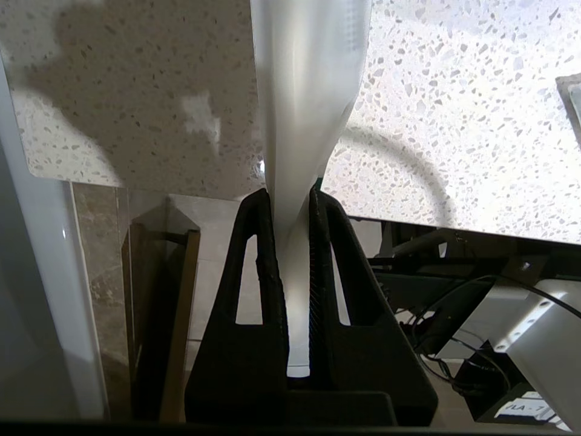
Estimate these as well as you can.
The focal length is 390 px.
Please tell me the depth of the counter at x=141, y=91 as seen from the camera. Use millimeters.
200
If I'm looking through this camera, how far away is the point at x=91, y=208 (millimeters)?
547
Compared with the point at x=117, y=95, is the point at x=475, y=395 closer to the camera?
No
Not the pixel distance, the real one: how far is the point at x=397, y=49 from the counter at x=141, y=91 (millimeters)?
131
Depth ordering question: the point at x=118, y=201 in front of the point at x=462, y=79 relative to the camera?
No
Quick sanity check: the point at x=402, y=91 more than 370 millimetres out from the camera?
No
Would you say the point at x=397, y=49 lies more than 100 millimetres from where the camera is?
Yes
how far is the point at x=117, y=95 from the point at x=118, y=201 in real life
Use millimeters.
406
